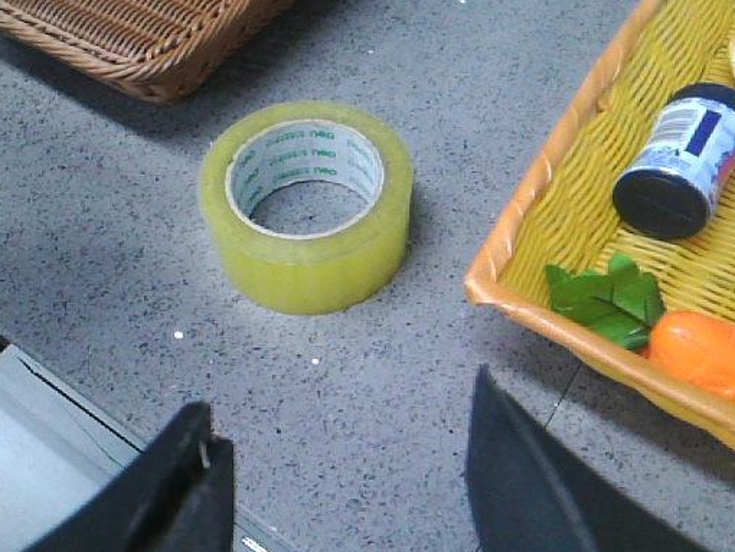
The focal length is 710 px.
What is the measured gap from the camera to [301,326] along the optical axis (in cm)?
36.9

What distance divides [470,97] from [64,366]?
0.957 ft

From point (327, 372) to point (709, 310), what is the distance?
19.0 cm

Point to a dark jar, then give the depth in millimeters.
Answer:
[682, 165], 350 millimeters

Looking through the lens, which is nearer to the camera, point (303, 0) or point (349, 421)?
point (349, 421)

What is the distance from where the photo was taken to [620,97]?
38.9 cm

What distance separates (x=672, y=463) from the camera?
12.91 inches

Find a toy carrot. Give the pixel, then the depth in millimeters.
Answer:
[725,358], 303 millimeters

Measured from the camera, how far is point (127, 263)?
39.1 cm

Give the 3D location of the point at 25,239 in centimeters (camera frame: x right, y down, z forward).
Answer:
(-19.6, -2.1, 40.0)

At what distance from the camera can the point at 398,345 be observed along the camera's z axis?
0.36 metres

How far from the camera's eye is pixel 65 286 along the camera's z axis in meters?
0.38

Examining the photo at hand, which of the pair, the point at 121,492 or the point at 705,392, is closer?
the point at 121,492

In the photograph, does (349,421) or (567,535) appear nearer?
(567,535)

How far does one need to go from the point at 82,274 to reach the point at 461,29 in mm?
301

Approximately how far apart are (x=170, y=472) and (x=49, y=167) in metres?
0.39

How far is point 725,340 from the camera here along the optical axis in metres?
0.31

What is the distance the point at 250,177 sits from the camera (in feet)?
1.29

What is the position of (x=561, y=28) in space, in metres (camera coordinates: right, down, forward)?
(0.133, -0.171, 0.494)
